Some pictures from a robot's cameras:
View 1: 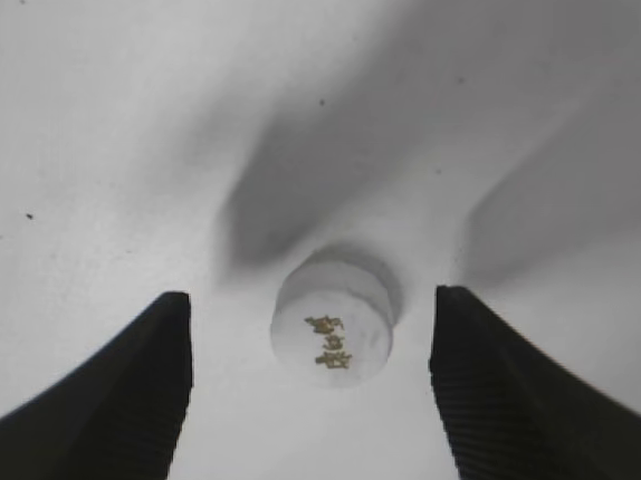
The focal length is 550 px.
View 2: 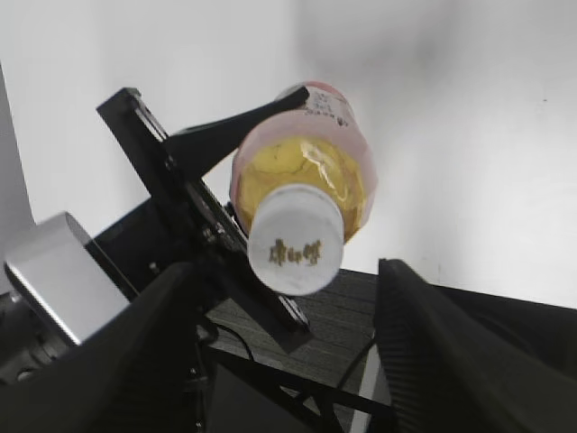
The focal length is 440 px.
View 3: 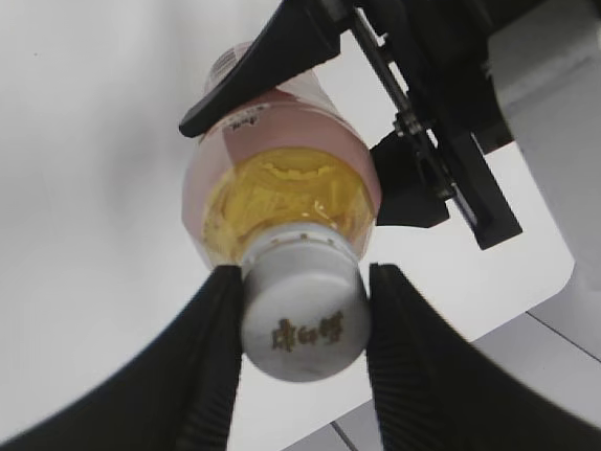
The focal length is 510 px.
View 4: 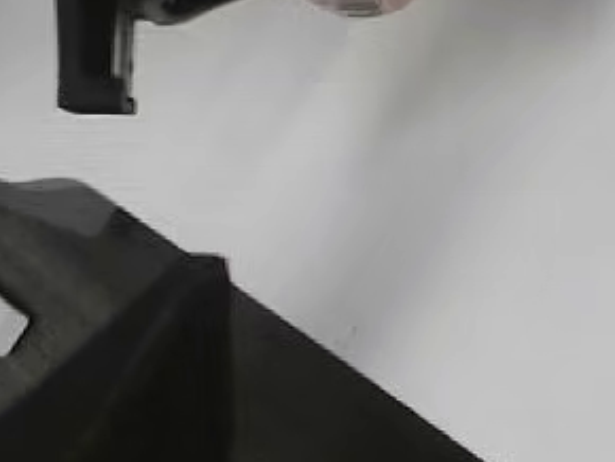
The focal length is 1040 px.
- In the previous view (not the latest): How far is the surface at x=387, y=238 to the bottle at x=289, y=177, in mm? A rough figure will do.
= 378
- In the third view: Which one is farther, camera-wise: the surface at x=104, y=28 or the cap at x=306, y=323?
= surface at x=104, y=28
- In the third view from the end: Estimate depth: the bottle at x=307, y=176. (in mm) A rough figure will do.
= 150
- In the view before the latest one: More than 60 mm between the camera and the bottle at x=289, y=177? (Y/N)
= Y
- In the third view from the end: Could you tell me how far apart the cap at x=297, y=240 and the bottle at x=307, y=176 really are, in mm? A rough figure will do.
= 30
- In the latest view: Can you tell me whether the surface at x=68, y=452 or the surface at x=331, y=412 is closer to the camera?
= surface at x=68, y=452
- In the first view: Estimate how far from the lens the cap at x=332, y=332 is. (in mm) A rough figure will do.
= 122
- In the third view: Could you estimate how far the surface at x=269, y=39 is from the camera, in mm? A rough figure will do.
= 156
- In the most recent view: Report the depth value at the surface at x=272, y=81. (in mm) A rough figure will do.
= 507
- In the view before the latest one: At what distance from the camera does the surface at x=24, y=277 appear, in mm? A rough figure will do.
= 326
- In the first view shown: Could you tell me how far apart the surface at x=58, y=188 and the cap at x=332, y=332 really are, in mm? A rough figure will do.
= 70
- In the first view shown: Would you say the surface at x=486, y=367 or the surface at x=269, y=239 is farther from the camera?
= surface at x=269, y=239
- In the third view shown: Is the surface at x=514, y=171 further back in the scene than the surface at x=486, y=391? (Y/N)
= Y
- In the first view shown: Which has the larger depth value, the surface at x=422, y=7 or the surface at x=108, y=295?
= surface at x=108, y=295
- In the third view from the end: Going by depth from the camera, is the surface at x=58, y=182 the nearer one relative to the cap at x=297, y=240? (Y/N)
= N
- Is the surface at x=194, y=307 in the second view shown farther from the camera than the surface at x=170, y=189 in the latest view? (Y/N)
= N
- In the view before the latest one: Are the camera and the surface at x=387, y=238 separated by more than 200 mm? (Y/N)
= Y
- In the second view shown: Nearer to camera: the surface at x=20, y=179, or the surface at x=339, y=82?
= surface at x=339, y=82
